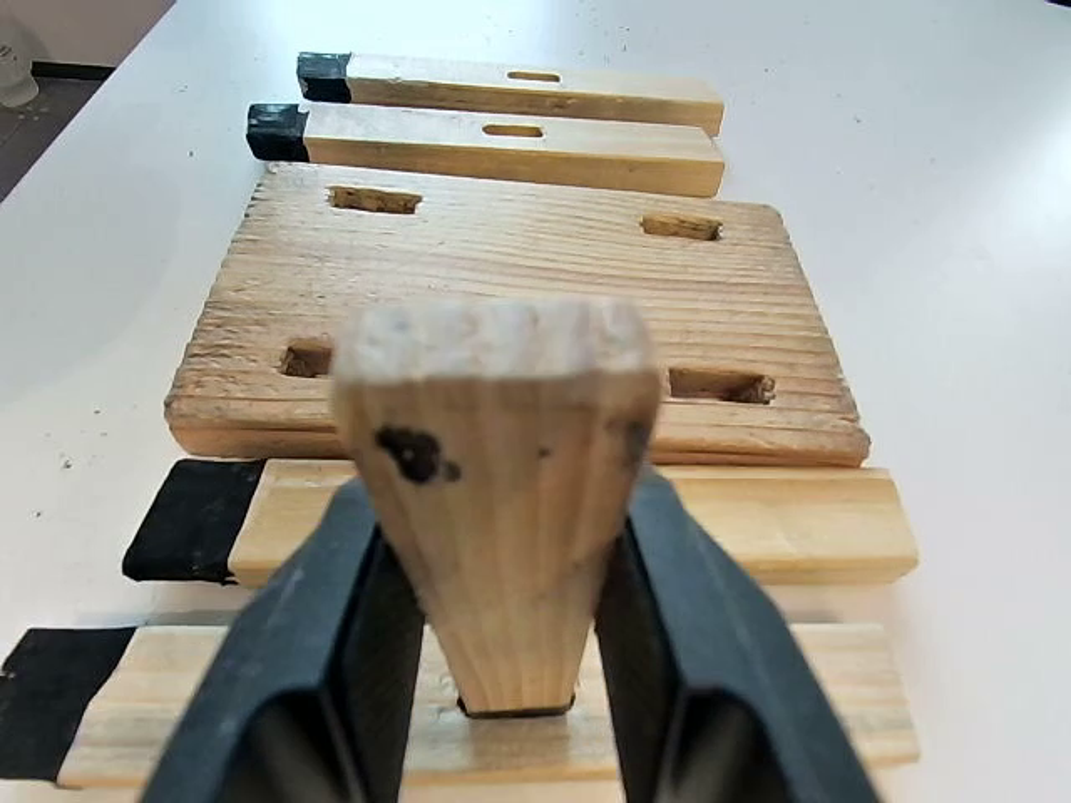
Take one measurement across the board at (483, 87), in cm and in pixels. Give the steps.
True span ≈ 20.2 cm
Endpoints: (299, 72), (722, 108)
Span in the image = √((722 − 299)² + (108 − 72)²) = 425 px
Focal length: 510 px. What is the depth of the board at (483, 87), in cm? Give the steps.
Distance = focal length × true span ÷ span in the image = 510 × 20.2 ÷ 425 = 24.2 cm
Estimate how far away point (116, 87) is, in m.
0.267
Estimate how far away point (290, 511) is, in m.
0.125
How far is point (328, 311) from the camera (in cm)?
14.5
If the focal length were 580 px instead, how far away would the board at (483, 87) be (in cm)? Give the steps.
Distance = focal length × true span ÷ span in the image = 580 × 20.2 ÷ 425 = 27.6 cm
